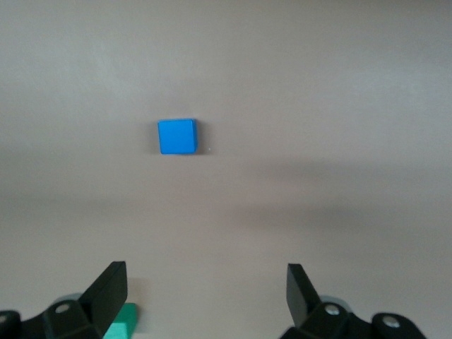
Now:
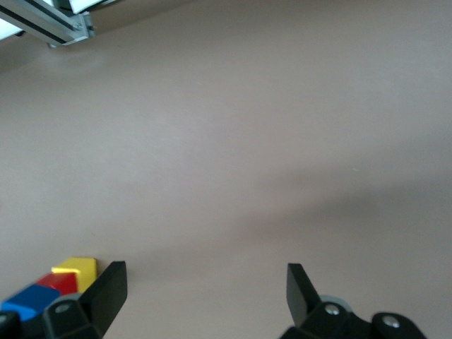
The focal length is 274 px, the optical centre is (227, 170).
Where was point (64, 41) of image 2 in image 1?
out of view
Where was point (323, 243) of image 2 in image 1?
[156, 209]
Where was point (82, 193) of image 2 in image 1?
out of view
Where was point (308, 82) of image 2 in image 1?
[184, 46]
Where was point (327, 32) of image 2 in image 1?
[217, 0]
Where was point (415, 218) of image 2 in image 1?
[245, 211]
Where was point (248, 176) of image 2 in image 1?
[98, 122]
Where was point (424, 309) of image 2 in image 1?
[228, 289]
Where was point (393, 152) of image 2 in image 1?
[243, 144]
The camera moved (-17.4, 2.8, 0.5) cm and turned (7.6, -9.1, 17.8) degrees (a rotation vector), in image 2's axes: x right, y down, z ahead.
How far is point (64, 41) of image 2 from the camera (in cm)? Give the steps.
Match in image 1: out of view, so can't triangulate
Depth by eye ≈ 45.2 cm
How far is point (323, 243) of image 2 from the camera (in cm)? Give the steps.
Match in image 1: (156, 209)
Lens distortion: small
Without the rotation = (156, 209) rotated by (-7.6, 9.1, -17.8) degrees = (220, 259)
Shift in x = 220 - 323 = -103 px
Pixels from centre = 220 - 227 = -7 px
Depth = (focal length · move right - pixels from centre · move ahead) / shift = (274 · (-17.4) - (-7) · 0.5) / (-103) = (-4767.6 - (-3.5)) / (-103) = -4764.1 / (-103) = 46.3 cm
